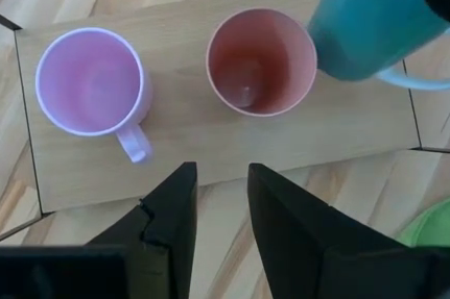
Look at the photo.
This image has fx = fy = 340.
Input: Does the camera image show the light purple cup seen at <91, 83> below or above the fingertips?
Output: above
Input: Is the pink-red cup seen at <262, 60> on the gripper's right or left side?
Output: right
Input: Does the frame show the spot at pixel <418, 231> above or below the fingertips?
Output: below
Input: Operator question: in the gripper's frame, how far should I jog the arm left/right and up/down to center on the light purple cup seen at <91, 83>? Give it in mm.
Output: 117 millimeters to the left; 32 millimeters down
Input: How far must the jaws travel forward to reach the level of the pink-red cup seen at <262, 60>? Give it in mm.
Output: 248 millimeters
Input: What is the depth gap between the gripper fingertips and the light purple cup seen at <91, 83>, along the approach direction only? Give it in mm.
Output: 248 millimeters
